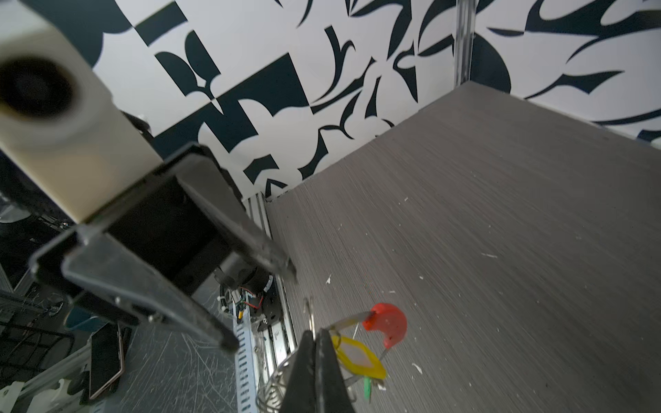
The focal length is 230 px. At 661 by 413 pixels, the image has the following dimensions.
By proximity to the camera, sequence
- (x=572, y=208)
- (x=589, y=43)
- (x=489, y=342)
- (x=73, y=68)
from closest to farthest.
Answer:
(x=73, y=68) < (x=489, y=342) < (x=572, y=208) < (x=589, y=43)

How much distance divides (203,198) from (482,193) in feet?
1.724

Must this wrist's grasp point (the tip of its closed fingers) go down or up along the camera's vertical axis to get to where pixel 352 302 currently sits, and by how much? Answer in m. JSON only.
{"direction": "down", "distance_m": 0.116}

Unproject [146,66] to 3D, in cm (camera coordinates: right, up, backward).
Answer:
(-36.0, 28.7, -49.4)

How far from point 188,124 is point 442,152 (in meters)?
0.641

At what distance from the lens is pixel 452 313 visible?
0.368m

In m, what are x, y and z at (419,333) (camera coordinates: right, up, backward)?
(0.166, -0.187, -0.369)

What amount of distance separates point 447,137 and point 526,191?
22.0cm

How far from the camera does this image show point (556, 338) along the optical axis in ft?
1.010

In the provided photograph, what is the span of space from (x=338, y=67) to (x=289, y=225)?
1.378 feet

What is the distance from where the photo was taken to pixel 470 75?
708 mm

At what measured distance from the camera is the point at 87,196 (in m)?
0.118

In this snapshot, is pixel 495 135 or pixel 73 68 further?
pixel 495 135

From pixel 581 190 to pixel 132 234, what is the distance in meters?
0.627

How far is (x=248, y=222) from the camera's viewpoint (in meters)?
0.117

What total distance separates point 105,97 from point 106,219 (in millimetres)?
56

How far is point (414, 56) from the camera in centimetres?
66.5

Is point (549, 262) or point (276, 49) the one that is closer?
point (549, 262)

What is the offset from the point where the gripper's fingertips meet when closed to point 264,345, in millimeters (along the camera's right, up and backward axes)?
(-99, -199, -359)

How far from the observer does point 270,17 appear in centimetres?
51.1

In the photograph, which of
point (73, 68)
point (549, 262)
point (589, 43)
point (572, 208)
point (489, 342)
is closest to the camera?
point (73, 68)

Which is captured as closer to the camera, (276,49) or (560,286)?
(560,286)

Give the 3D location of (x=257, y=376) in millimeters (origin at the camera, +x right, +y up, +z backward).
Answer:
(-106, -287, -424)

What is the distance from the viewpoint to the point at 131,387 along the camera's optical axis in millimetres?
509

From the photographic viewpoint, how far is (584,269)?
0.338m

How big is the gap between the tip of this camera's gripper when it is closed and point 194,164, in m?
0.111

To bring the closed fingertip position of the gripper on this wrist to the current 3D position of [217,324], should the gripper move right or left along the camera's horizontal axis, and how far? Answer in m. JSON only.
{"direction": "left", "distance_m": 0.040}
